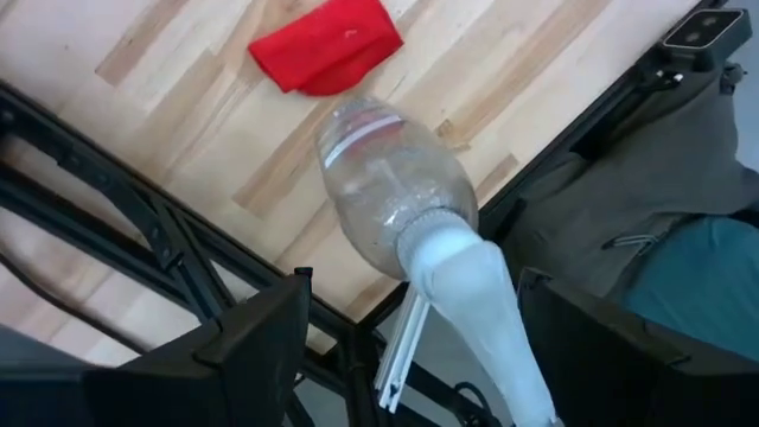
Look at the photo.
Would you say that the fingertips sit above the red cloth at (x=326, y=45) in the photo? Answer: No.
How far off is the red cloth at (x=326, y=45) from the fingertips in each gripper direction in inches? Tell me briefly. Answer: Go 2.1 inches left, 3.1 inches up and 8.6 inches forward.
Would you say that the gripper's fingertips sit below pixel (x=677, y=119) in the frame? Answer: Yes.
